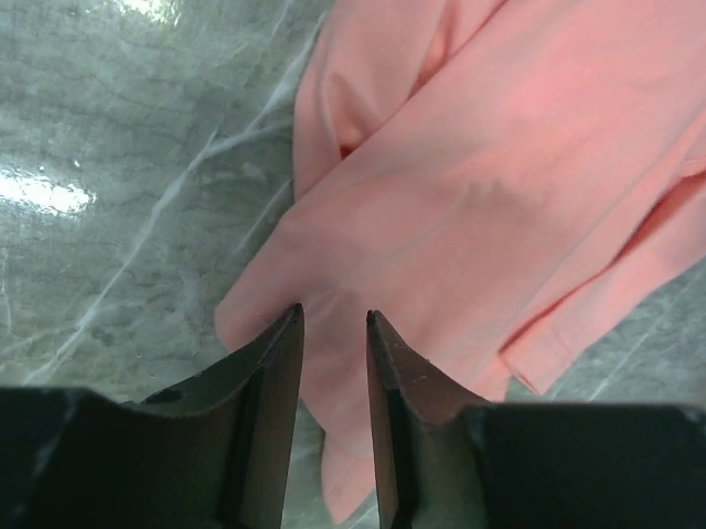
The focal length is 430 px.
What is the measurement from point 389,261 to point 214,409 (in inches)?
4.21

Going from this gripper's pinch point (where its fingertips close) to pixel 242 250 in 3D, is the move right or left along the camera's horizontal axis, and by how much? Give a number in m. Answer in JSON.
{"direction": "left", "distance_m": 0.035}

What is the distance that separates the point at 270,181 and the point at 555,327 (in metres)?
0.154

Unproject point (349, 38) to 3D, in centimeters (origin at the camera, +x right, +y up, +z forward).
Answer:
(-0.1, 7.0, 13.1)

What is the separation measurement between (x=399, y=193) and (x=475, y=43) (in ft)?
0.174

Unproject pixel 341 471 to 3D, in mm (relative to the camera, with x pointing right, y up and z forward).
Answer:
(-5, -99, 209)

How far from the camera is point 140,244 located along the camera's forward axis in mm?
146

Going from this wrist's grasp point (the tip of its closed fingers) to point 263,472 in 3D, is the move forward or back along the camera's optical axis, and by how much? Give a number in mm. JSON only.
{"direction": "back", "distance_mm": 65}

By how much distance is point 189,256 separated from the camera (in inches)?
6.04

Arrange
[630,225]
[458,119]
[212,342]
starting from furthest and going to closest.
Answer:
[630,225] > [212,342] > [458,119]

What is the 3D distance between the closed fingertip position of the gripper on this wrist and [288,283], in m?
0.022

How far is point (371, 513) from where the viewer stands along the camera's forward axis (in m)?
0.246

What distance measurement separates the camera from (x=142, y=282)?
15.1 cm

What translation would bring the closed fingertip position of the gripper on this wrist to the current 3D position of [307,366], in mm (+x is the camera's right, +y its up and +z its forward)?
(-12, -23, 26)

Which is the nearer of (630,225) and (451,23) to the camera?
(451,23)

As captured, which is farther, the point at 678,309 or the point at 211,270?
the point at 678,309

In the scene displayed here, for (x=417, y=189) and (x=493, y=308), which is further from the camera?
(x=493, y=308)

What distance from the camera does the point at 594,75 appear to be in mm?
150

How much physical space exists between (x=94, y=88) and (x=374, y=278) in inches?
4.27

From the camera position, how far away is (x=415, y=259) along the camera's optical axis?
0.540ft

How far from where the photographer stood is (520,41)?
0.456ft

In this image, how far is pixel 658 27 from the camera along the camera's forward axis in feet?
0.481

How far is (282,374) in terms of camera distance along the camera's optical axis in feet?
0.342

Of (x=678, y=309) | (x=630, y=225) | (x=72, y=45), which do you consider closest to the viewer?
(x=72, y=45)

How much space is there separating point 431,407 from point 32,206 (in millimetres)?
131

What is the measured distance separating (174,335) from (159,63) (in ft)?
0.308

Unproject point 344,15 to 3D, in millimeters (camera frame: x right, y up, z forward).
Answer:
(-2, 77, 131)
